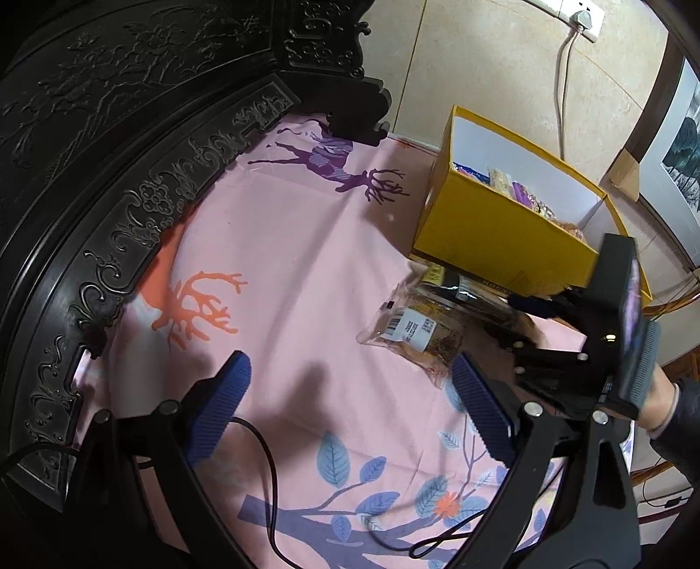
Query: Guess how far the surface at (456, 399) is from the lens. No need to be exact.
Result: 21 cm
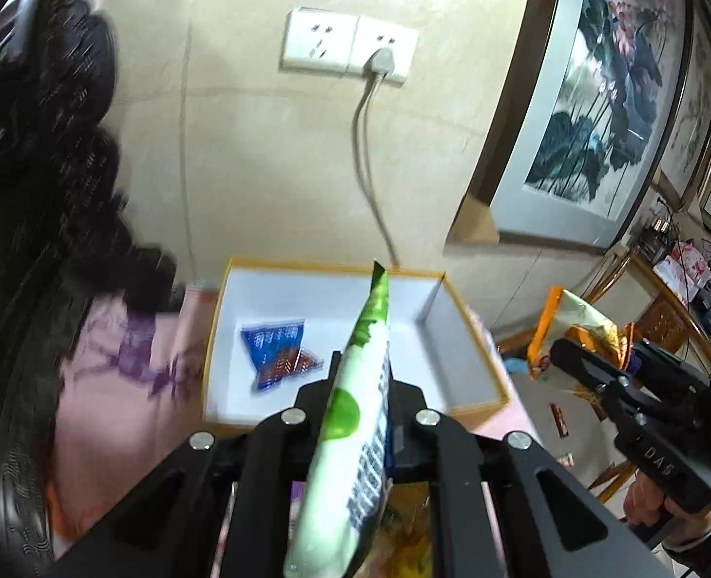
Query: Guess how far the surface at (439, 347) is from the lens. No need to be exact.
Result: 46 cm
